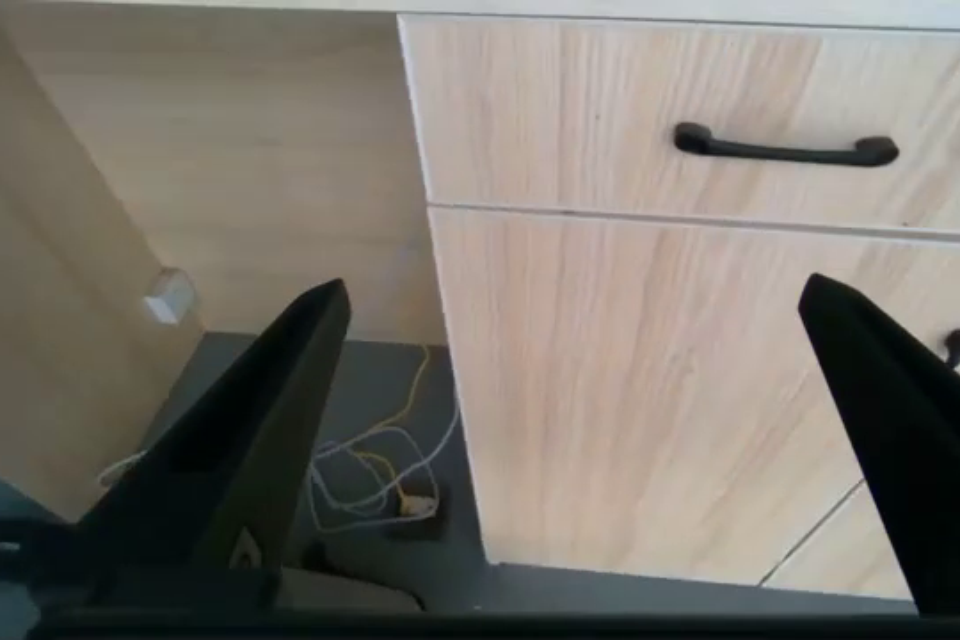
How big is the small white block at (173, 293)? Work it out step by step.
Real size: about 11.5 cm
Endpoints: (154, 317), (188, 276)
Size in pixels = sqrt((188 - 154)^2 + (317 - 276)^2) = 53 px
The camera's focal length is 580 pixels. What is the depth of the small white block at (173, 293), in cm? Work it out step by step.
Distance = focal length * real size / size in pixels = 580 * 11.5 / 53 = 125.8 cm
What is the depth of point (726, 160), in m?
0.368
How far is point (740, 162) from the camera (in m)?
0.369
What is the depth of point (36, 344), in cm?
99.1
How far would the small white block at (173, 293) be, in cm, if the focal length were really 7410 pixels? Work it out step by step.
Distance = focal length * real size / size in pixels = 7410 * 11.5 / 53 = 1607.8 cm
